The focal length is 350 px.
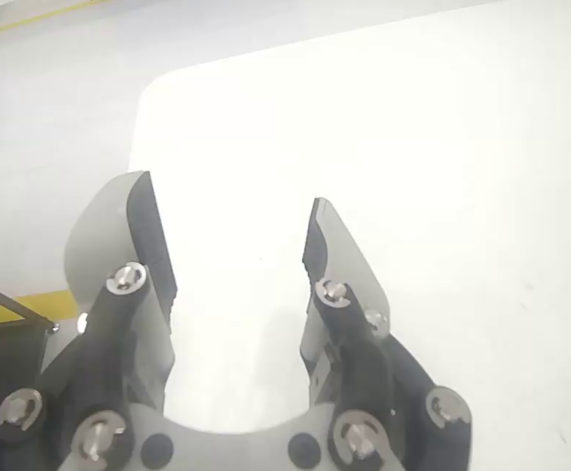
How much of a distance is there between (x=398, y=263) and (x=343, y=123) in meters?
0.165

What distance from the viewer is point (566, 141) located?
0.319 m

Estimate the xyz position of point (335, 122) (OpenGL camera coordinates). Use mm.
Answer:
(52, 117, -367)

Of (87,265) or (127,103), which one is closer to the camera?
(87,265)

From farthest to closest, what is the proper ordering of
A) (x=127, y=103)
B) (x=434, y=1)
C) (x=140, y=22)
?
1. (x=140, y=22)
2. (x=434, y=1)
3. (x=127, y=103)

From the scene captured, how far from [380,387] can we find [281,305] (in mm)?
193

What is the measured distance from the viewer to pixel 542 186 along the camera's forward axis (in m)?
0.297

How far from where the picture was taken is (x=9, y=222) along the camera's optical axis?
1.344m

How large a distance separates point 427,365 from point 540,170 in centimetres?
19.5

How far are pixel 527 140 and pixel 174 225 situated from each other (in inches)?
12.86

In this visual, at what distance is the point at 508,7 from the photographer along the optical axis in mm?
429

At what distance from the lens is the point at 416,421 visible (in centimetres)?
8.1

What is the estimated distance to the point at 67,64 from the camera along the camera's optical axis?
1.972 m

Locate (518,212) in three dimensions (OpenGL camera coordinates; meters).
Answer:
(0.179, 0.018, -0.287)

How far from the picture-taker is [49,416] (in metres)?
0.067

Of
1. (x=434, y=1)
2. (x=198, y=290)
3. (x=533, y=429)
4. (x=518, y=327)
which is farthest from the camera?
(x=434, y=1)

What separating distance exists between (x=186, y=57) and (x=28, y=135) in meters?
0.958

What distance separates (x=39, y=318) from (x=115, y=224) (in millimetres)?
1036

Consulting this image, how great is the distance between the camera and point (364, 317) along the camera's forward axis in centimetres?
9.2

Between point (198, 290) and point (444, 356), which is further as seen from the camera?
point (198, 290)

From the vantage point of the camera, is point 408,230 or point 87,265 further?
point 408,230

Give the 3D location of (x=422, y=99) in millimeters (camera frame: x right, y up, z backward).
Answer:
(141, 140, -369)

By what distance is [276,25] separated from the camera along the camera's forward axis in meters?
1.891
